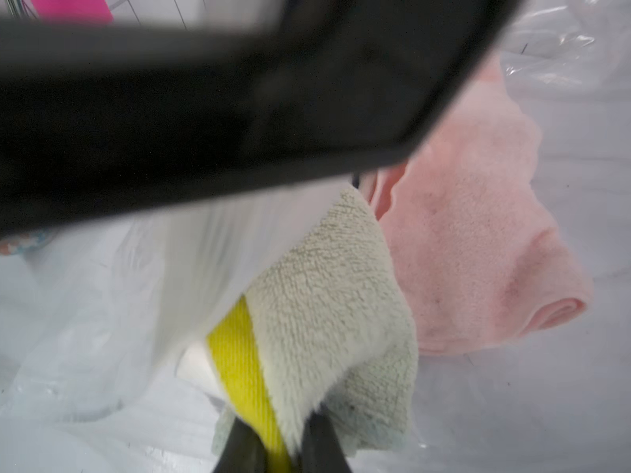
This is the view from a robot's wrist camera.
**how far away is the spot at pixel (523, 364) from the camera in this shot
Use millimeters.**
209 mm

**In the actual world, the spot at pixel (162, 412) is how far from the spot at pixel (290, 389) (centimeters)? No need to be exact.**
21 cm

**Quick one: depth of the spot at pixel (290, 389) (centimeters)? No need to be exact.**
6 cm

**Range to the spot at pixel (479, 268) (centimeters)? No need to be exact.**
17 cm

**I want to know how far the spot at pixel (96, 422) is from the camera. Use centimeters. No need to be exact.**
20 cm

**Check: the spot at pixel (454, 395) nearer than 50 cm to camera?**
yes

